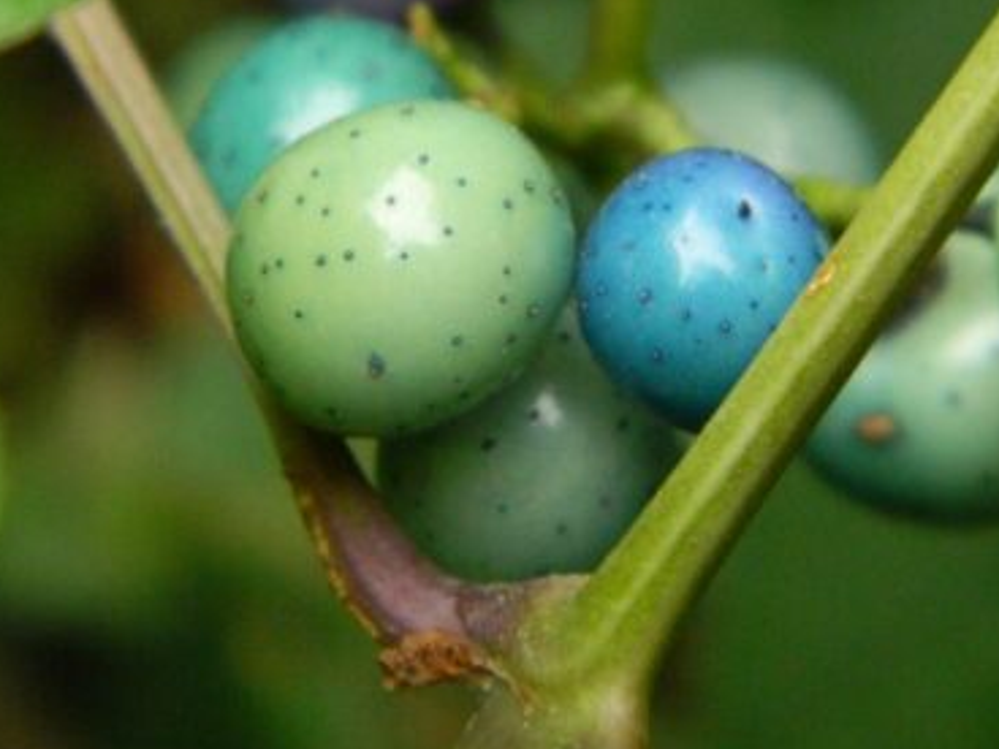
What's the camera depth reading for the berry cluster at (680,253)?
Options: 16cm | 10cm
10cm
Let me know the length of the green stem at (310,462).
Options: 2cm | 3cm
2cm
Depth of the green stem at (310,462) from the viewer?
Options: 5cm | 11cm | 3cm | 1cm
11cm
